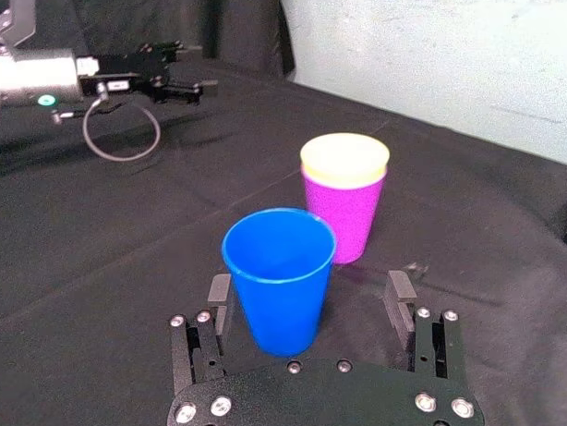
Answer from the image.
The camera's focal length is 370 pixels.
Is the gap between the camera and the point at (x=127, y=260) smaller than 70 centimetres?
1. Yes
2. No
1
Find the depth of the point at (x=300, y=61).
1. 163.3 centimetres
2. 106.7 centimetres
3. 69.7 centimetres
2
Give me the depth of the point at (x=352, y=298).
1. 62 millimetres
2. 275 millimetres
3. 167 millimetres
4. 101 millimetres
2
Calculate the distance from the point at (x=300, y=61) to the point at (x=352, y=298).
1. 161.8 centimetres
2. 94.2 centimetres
2
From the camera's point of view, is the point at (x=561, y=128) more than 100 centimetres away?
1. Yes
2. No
2
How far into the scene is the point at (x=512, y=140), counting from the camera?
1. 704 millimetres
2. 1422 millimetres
1
